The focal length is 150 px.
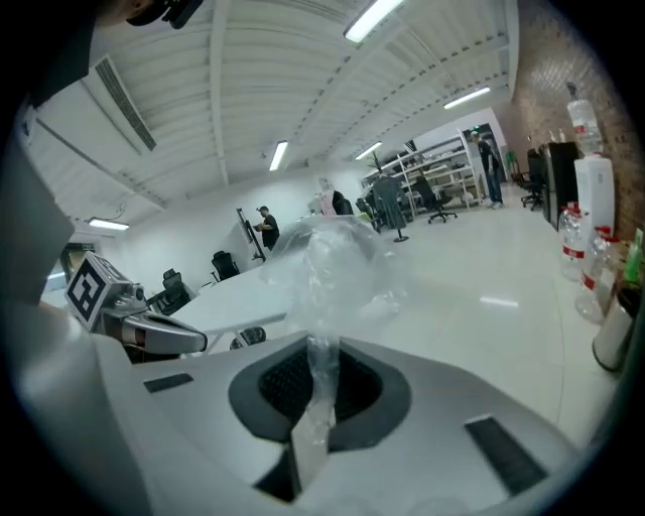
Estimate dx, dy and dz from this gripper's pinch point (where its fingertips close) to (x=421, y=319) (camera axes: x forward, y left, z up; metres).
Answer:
(0.779, -0.672, -0.385)

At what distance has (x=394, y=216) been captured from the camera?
2443 mm

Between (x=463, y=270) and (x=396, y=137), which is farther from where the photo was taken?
(x=396, y=137)

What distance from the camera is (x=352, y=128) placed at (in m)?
3.06

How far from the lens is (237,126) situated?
1.80 m

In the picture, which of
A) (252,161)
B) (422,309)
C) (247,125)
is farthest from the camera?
(252,161)

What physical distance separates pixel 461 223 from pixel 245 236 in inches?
187.73

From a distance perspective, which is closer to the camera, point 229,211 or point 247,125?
point 247,125

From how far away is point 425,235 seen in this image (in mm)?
2360

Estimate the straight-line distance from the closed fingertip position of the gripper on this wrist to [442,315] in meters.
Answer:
1.14

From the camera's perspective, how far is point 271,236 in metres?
3.25

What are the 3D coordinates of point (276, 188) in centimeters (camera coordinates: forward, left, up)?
(394.9, 135.1, 189.5)

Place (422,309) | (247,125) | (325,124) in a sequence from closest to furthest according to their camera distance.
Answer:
(422,309), (247,125), (325,124)

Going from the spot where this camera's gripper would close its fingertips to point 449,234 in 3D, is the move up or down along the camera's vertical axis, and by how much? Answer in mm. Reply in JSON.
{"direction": "up", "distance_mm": 397}

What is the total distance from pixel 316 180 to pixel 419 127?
3413mm

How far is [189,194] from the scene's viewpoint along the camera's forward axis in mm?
2935

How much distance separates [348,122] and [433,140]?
2.91m

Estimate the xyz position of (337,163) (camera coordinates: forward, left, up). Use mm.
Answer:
(4726, -431, 3185)

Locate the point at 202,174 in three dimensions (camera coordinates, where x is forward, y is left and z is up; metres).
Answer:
(2.544, 2.694, 1.789)

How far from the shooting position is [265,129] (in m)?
2.19

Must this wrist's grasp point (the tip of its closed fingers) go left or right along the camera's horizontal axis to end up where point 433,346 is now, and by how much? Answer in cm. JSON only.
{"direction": "right", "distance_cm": 62.8}

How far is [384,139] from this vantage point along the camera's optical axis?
377.1cm

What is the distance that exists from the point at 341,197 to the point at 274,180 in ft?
10.06

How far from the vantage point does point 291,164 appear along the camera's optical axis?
13.449 ft

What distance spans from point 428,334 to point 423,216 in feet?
12.80

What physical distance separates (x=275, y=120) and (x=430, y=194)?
3.41 meters

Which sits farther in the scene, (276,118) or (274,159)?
(274,159)
